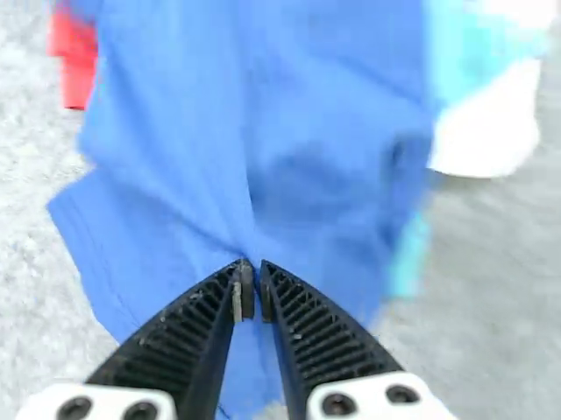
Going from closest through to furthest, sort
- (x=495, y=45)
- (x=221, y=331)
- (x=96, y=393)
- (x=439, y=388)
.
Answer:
(x=96, y=393)
(x=221, y=331)
(x=495, y=45)
(x=439, y=388)

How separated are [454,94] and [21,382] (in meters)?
0.269

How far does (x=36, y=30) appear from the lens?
18.6 cm

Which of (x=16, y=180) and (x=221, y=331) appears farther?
(x=16, y=180)

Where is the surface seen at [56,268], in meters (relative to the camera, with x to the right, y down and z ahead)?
(-0.109, 0.032, 0.204)

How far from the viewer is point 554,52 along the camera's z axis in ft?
0.631

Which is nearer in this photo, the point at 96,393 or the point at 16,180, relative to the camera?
the point at 96,393

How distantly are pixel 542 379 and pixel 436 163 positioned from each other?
14.6 centimetres

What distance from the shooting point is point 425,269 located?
0.213 metres

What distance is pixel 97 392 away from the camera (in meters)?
0.073

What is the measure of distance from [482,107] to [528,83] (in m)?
0.026

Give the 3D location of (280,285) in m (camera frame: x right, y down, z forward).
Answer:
(0.003, 0.024, 0.118)

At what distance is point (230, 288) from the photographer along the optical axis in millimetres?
115

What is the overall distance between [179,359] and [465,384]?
0.665ft

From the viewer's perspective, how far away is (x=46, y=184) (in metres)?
0.200

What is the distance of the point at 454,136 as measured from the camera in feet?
0.639

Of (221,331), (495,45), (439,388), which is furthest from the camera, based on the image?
(439,388)

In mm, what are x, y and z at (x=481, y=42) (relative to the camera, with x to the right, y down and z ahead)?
(97, -75, 185)

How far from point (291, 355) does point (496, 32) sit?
0.591 feet

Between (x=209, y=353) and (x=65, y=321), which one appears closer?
(x=209, y=353)

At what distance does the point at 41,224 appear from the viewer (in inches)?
8.01

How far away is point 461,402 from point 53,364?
22.8 cm

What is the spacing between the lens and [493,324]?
22.0 cm
